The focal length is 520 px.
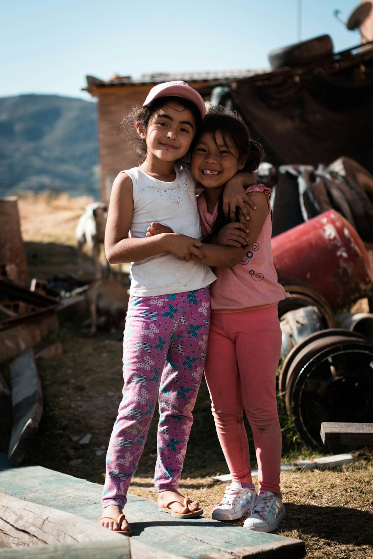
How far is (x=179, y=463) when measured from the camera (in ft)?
7.70

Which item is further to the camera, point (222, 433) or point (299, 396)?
point (299, 396)

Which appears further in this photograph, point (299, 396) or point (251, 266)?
point (299, 396)

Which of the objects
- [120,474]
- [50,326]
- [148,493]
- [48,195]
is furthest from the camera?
[48,195]

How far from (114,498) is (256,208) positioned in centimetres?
134

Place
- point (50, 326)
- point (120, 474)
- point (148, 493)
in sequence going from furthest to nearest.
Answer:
point (50, 326), point (148, 493), point (120, 474)

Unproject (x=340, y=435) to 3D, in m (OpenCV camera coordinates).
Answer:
(0.64, 0.64, 2.15)

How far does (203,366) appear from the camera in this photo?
232 cm

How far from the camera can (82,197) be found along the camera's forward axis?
2634 cm

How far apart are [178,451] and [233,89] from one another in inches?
299

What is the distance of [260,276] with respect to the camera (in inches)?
91.3

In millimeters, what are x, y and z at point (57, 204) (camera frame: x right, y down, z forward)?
(-5527, -3223, 22328)

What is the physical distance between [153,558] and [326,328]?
296 cm

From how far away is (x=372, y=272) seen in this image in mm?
5070

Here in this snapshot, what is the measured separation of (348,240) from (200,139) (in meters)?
3.02

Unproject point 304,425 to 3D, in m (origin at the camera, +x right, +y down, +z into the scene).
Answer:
(0.75, 0.92, 3.30)

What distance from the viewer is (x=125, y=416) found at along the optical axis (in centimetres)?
213

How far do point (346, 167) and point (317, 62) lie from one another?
10.7 ft

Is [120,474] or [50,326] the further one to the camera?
[50,326]

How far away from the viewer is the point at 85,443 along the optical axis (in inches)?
152

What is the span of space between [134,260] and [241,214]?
498mm

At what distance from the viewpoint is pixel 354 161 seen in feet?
25.4

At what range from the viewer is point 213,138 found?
2256 millimetres
